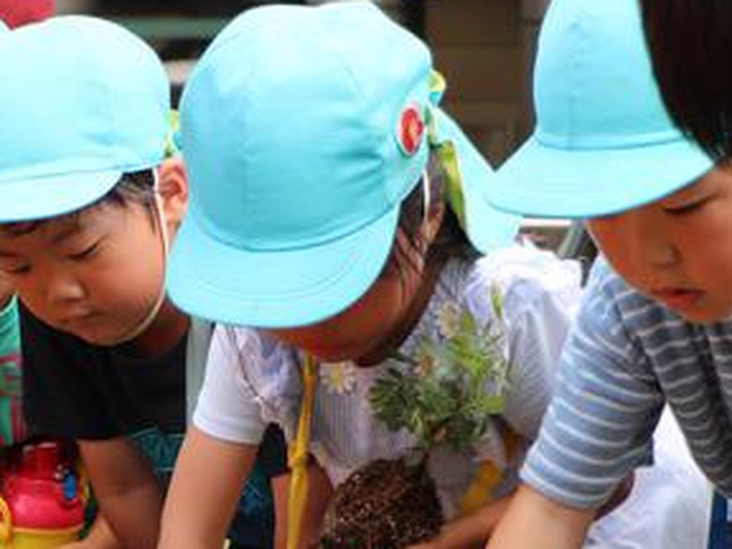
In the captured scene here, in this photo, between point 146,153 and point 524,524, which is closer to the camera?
point 524,524

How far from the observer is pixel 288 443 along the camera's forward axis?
11.4ft

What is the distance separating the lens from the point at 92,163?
11.4 ft

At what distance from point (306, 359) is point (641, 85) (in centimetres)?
68

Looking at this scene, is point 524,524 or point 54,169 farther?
point 54,169

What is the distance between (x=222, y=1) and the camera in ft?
55.9

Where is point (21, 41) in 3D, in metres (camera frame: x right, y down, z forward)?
(-0.45, -0.30, 3.57)

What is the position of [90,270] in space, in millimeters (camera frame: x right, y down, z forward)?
(-349, -4, 3470)

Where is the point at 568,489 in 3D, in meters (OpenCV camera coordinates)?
(0.21, 0.22, 2.80)

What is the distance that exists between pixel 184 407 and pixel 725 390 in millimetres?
974

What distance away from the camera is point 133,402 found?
3.67 m

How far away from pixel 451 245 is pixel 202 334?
0.40 m

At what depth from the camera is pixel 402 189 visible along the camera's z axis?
10.2ft

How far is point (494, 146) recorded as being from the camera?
1338cm

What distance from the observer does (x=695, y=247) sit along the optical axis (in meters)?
2.70

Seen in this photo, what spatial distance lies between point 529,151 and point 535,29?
951 centimetres

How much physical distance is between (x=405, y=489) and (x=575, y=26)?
638mm

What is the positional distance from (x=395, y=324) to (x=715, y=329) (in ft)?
1.48

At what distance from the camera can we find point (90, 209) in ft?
11.4

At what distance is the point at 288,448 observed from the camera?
3.49 m
